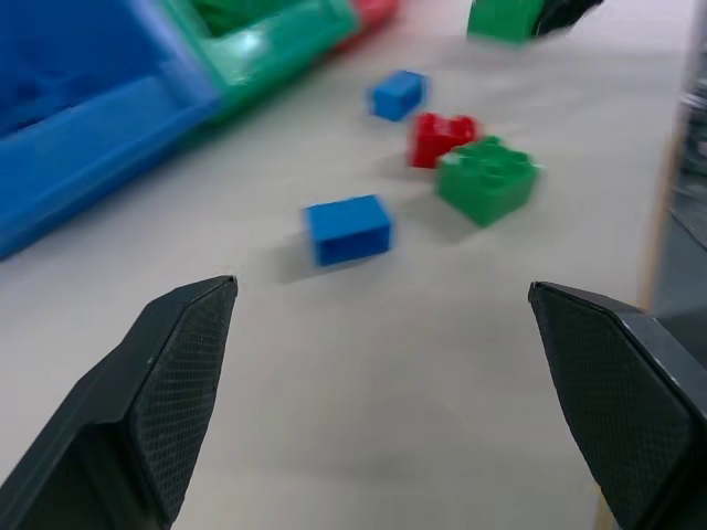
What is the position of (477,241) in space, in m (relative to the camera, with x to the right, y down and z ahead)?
(0.055, -0.011, 0.193)

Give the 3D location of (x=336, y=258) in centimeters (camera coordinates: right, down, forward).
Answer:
(-0.7, -0.3, 18.2)

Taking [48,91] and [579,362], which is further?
[48,91]

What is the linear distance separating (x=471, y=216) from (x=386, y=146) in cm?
7.0

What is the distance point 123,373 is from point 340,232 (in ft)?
0.389

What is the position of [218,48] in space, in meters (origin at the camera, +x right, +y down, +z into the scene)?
(-0.067, -0.110, 0.217)

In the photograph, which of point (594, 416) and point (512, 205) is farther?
point (512, 205)

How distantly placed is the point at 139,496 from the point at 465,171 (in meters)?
0.175

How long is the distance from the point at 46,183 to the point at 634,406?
0.196 m

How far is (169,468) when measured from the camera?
0.215 ft

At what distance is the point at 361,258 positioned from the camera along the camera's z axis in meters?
0.186

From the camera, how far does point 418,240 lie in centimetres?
19.4

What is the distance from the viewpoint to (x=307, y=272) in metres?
0.180

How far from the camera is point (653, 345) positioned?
67 millimetres

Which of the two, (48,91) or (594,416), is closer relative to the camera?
(594,416)

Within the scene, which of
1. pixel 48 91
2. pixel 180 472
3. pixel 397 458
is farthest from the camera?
pixel 48 91

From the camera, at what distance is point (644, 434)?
0.064m

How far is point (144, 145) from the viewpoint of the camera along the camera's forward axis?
7.39 inches

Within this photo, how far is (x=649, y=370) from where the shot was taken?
64 millimetres

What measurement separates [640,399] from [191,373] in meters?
0.071

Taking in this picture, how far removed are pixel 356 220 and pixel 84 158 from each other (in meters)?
0.112

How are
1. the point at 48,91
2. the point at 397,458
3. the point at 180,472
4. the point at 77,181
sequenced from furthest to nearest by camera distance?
the point at 48,91, the point at 77,181, the point at 397,458, the point at 180,472

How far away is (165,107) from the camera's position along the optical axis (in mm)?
195
